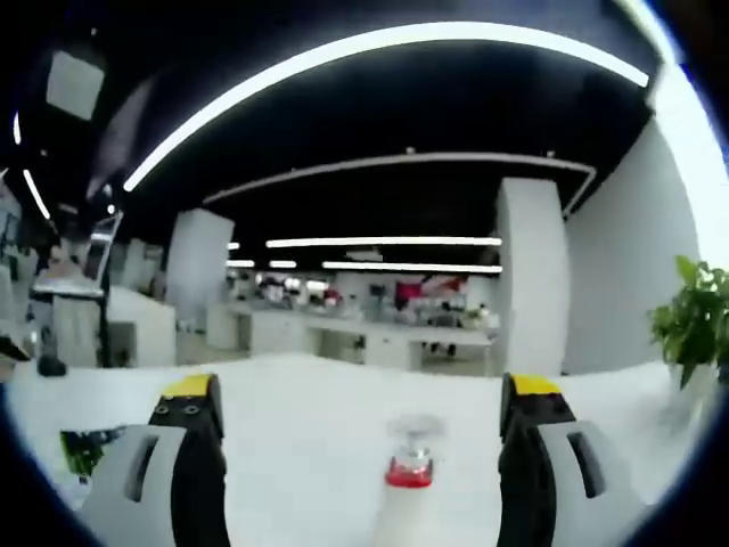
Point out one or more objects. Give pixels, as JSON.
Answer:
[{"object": "green sachet", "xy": [85, 447]}, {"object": "leafy plant", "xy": [693, 319]}, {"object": "upright bottle", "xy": [407, 490]}]

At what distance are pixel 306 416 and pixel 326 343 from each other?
2.71 metres

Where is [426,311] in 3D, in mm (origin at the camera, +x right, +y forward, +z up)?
(1123, 4115, -691)

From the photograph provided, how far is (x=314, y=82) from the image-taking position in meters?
1.68

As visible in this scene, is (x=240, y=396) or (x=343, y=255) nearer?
(x=240, y=396)

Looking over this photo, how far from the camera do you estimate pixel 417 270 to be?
481.2 cm

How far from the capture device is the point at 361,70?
1503mm

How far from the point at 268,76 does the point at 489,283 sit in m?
4.83

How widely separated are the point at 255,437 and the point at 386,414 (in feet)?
1.00

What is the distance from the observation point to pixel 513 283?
2111 mm

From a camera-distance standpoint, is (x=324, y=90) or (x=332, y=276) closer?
(x=324, y=90)

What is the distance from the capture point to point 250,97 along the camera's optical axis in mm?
1475

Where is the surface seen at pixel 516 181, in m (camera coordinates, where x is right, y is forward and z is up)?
(1.760, 2.223, 1.035)

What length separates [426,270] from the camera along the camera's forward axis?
4.75m

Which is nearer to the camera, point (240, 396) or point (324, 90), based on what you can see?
point (240, 396)

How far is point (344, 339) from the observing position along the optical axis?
11.272 feet

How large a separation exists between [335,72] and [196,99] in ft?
4.91

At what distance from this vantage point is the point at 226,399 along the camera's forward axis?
17.18 inches
